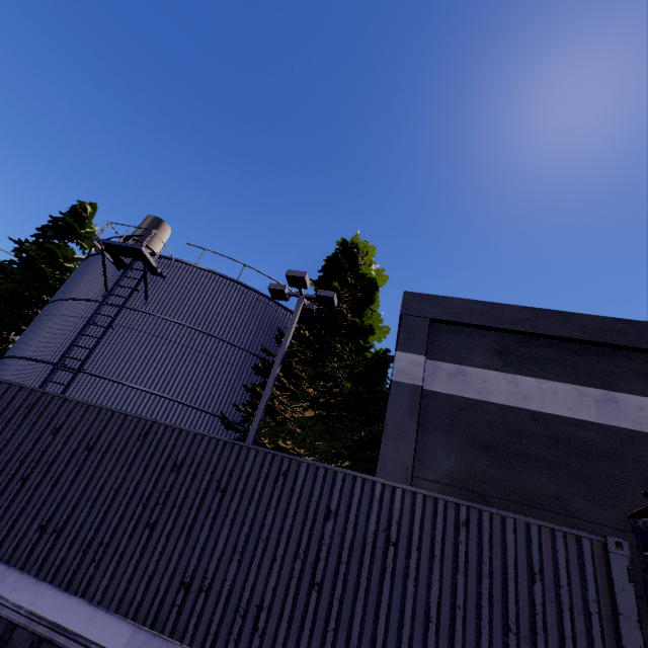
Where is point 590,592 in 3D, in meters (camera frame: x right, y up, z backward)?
(3.05, -3.07, -3.70)

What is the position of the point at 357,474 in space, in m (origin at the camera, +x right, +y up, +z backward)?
(0.49, -2.17, -4.67)

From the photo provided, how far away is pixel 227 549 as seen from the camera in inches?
174

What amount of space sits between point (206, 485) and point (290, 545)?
152cm

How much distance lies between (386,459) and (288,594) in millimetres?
5286

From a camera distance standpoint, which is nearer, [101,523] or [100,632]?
[100,632]

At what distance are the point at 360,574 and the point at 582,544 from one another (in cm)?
272

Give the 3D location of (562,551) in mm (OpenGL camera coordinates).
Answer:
(2891, -2756, -3928)

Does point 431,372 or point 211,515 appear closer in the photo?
point 211,515

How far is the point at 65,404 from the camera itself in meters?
5.98

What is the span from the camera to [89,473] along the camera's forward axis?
5207 millimetres

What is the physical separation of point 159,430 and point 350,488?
329 centimetres

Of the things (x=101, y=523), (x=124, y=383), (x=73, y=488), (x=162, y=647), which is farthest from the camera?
(x=124, y=383)

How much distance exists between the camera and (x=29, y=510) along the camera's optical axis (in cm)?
505

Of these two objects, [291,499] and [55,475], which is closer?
[291,499]

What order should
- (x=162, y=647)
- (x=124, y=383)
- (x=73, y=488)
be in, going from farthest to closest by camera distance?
(x=124, y=383)
(x=73, y=488)
(x=162, y=647)

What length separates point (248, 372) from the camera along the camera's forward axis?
14.7 meters

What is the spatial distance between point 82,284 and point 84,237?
29.4 ft

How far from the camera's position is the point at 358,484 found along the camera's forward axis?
15.1 ft

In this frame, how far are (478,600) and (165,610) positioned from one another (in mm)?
3892

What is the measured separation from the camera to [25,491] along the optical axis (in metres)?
5.22

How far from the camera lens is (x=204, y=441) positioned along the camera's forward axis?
206 inches

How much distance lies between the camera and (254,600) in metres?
4.09
